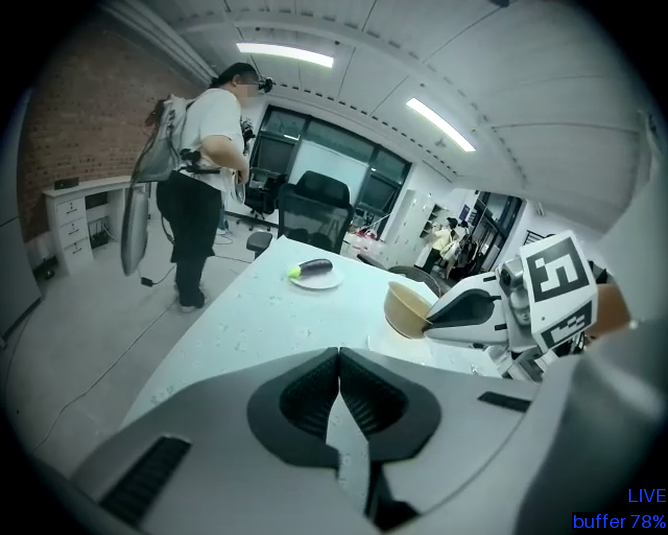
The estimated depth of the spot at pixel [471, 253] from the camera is 3.70 m.
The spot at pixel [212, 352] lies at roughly 0.16 m from the camera.
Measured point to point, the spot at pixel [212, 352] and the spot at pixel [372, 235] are 3.88 m apart.
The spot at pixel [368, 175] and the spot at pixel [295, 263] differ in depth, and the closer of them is the spot at pixel [295, 263].
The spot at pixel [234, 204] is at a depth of 2.85 m.
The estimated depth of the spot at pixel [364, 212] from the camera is 3.74 m.
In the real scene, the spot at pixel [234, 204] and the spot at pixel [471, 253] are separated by 6.10 m, point to point.
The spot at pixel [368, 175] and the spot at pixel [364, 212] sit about 0.90 m from each other.
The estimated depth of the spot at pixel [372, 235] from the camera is 3.78 m.
